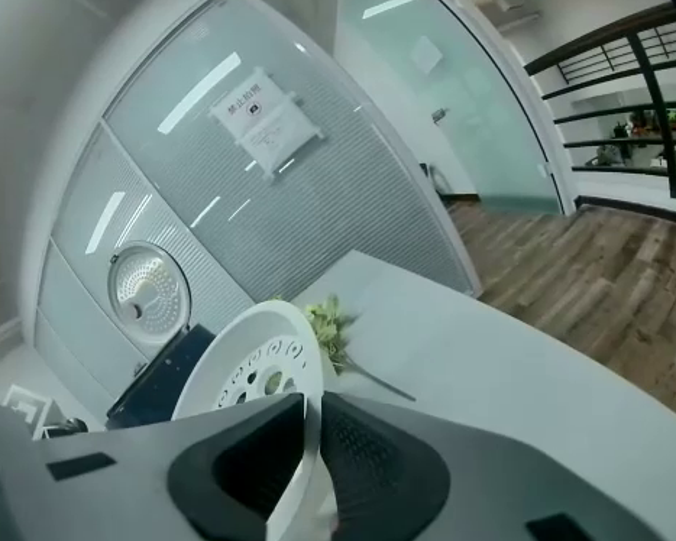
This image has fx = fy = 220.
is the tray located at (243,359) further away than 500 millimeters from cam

no

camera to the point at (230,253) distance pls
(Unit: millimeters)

1096 millimeters

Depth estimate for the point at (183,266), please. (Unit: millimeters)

1083 millimeters

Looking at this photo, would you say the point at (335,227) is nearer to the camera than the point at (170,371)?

no

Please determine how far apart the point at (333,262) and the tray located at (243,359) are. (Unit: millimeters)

970 millimeters

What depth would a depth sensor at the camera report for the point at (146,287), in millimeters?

412 millimeters

